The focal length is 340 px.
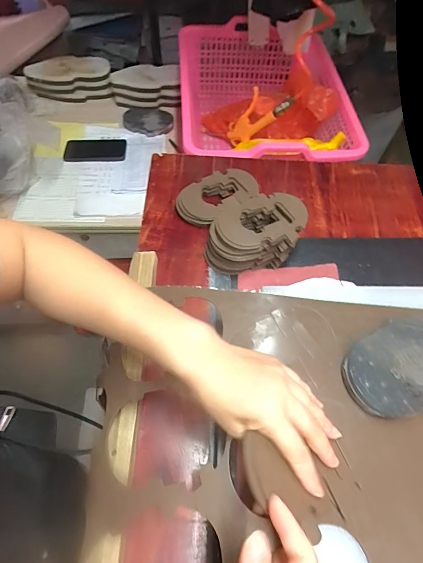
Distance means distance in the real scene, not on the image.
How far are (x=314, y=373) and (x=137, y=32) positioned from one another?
6.296 ft

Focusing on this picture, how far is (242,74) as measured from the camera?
970mm

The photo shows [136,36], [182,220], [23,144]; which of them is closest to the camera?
[182,220]

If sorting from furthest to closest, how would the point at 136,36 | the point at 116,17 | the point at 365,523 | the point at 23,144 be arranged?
1. the point at 136,36
2. the point at 116,17
3. the point at 23,144
4. the point at 365,523

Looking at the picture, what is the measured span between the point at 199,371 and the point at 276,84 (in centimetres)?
98.6

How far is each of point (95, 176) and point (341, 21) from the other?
1557 mm

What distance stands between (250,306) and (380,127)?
6.717ft

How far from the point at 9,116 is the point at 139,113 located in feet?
1.10

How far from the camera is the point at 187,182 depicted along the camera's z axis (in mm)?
558

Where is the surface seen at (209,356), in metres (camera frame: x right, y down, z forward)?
(-0.002, 0.064, 0.293)

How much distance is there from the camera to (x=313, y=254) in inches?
19.77

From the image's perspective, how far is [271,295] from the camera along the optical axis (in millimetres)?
406

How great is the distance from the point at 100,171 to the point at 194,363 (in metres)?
0.70

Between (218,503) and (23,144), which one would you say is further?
(23,144)

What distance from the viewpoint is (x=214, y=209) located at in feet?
1.72

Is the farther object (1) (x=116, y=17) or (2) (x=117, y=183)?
(1) (x=116, y=17)

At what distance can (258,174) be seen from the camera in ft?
1.93

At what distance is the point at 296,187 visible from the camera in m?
0.58

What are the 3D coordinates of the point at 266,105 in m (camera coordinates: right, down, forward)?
(0.133, -0.421, 0.822)

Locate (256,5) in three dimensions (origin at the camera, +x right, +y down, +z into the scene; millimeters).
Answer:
(90, -552, 686)

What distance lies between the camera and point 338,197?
1.884 ft

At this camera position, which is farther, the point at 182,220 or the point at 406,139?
the point at 406,139

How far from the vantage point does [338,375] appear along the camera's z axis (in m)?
0.36
